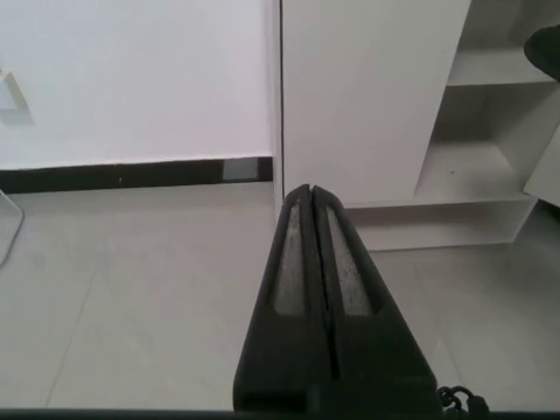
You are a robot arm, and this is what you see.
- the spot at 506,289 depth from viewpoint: 68 cm
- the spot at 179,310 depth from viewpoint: 64 cm
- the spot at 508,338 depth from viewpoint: 61 cm
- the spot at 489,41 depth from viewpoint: 68 cm
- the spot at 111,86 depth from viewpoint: 73 cm
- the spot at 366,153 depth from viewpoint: 58 cm
